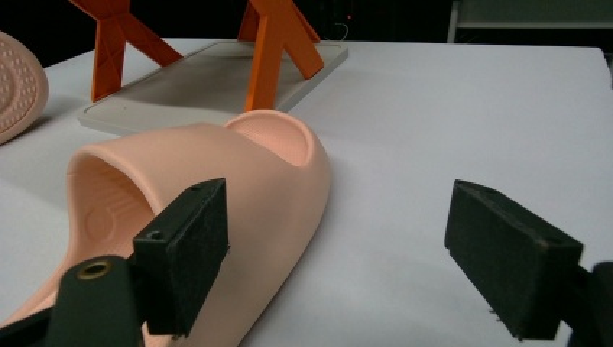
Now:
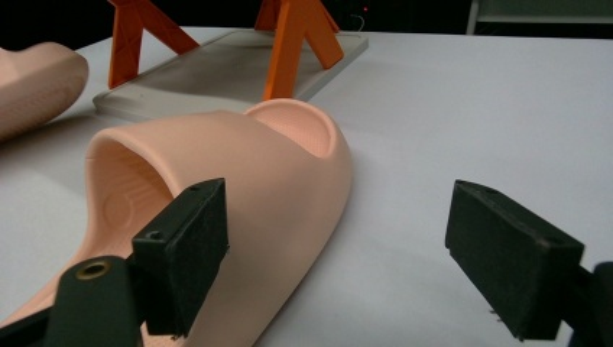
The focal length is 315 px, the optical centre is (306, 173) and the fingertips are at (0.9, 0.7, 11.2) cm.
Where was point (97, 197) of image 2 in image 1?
[79, 211]
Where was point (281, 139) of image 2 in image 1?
[259, 150]
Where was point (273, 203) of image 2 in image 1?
[252, 211]
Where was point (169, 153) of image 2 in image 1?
[149, 167]
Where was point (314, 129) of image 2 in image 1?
[293, 139]
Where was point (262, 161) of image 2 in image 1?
[240, 172]
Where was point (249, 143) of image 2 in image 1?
[227, 155]
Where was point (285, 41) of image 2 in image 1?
[265, 52]
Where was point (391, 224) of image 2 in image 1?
[371, 228]
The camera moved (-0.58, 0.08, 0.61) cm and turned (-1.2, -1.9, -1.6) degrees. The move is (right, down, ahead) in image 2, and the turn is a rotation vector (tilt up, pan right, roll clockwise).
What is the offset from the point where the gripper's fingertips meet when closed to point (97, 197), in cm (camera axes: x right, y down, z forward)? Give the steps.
Match in image 1: (79, 211)
Lens distortion: small
Corrected for the turn = (79, 211) rotated by (1.2, 1.9, 1.6) degrees = (94, 197)
Disparity in x = 94 - 97 = -3 px, too small to triangulate
Depth ≈ 15.0 cm
Right of the camera = (x - centre x) * depth / focal length = (97 - 306) * 15.0 / 315 = -10.0 cm
Down from the camera = (y - centre y) * depth / focal length = (197 - 173) * 15.0 / 315 = 1.1 cm
From the fingertips = (right, down, depth) - fingertips = (-10.0, 1.1, 15.0) - (0.9, 0.7, 11.2) = (-10.9, 0.4, 3.8) cm
Would the fingertips close on that exact spot? no
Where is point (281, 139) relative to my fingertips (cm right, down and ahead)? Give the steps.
Match in image 1: (259, 150)
Lens distortion: small, but the parallax is too slight for a reliable depth
Depth ≈ 16.0 cm
Right of the camera = (x - centre x) * depth / focal length = (281 - 306) * 16.0 / 315 = -1.3 cm
Down from the camera = (y - centre y) * depth / focal length = (139 - 173) * 16.0 / 315 = -1.7 cm
From the fingertips = (right, down, depth) - fingertips = (-1.3, -1.7, 16.0) - (0.9, 0.7, 11.2) = (-2.2, -2.4, 4.8) cm
Would the fingertips close on that exact spot? no
